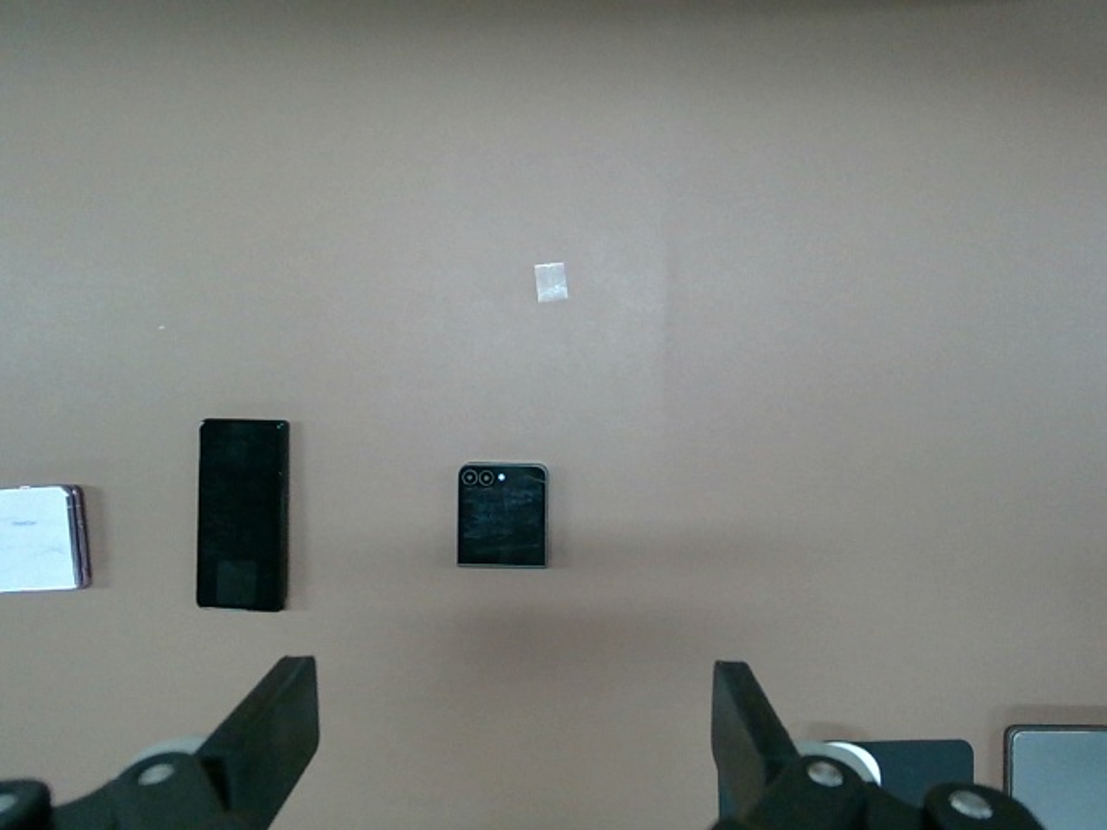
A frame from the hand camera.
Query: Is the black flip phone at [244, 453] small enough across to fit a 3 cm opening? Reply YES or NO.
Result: NO
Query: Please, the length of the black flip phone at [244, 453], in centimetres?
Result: Looks like 15.5 cm.
